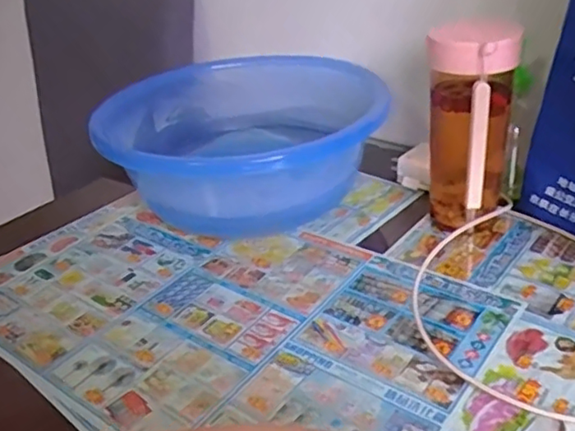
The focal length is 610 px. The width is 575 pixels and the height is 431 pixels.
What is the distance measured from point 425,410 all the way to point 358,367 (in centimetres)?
6.3

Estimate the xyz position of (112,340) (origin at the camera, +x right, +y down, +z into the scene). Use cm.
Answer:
(-15.2, 10.8, 52.5)

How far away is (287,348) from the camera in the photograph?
1.615 ft

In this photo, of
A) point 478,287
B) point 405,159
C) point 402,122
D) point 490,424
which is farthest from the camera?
point 402,122

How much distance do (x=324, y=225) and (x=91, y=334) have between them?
10.40 inches

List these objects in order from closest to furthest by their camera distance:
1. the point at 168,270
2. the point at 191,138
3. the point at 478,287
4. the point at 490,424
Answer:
the point at 490,424 < the point at 478,287 < the point at 168,270 < the point at 191,138

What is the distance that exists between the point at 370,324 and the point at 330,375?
0.066 meters

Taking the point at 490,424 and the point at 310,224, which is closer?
the point at 490,424

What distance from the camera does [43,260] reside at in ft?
2.147

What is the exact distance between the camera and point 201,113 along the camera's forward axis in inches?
32.90

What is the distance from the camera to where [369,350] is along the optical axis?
48.6cm

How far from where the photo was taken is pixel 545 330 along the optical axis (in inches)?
19.18

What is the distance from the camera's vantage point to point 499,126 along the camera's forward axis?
1.857 feet

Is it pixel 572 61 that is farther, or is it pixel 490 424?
pixel 572 61

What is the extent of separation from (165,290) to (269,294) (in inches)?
4.04

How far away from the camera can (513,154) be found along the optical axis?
65.0cm

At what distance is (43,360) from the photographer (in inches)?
20.58

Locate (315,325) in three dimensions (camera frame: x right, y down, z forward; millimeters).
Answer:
(23, 93, 518)

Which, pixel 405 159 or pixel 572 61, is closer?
pixel 572 61

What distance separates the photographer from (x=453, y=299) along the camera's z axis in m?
0.531

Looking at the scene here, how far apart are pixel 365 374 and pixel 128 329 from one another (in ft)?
0.706

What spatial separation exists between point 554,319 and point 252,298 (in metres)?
0.258

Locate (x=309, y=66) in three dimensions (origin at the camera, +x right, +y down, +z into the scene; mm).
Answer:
(31, -211, 862)
